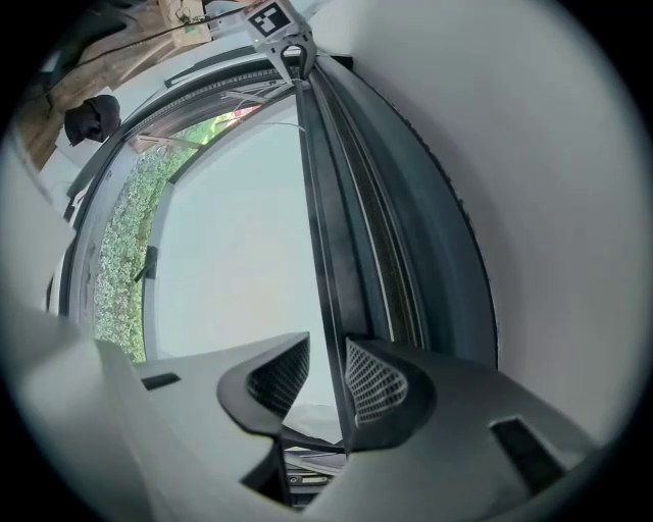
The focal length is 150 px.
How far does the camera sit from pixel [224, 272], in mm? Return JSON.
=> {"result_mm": 290}
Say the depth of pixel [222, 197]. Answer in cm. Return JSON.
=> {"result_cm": 35.1}
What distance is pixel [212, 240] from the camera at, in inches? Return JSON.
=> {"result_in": 12.8}
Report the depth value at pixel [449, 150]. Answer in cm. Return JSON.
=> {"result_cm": 14.9}
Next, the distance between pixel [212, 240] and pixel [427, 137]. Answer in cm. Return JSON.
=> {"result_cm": 48.1}
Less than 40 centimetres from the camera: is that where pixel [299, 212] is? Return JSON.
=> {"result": true}
